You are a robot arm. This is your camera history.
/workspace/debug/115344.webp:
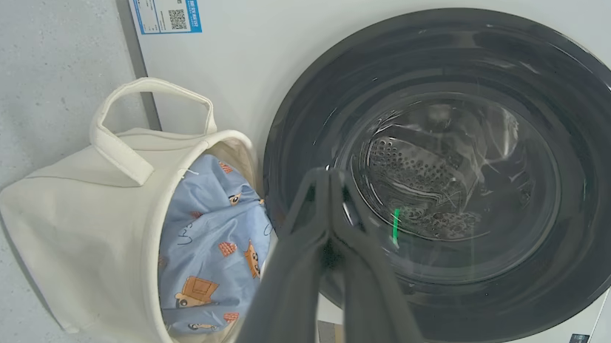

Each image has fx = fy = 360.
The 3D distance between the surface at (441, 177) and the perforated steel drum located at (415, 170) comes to 0.040 m.
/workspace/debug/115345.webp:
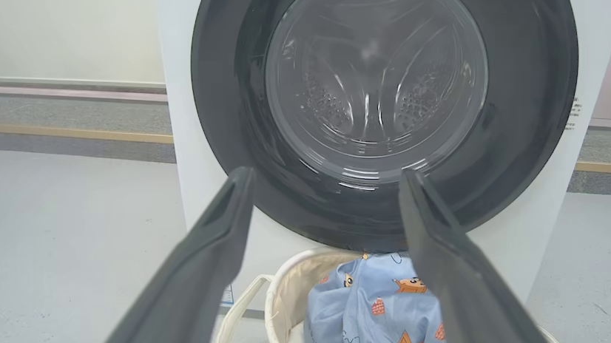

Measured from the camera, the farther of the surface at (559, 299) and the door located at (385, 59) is the surface at (559, 299).
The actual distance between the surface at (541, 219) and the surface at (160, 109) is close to 1.393 m.
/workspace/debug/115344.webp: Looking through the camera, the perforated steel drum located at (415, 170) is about 0.530 m away.
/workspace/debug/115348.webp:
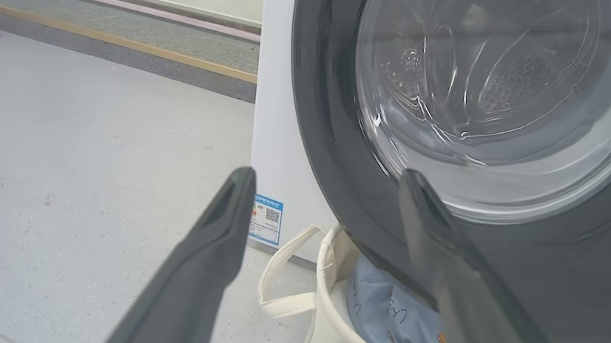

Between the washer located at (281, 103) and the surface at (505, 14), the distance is 0.326 m.
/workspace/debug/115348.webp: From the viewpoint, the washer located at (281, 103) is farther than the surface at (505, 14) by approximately 0.143 m.
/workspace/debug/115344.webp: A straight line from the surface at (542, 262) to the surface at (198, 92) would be 0.539 m long.
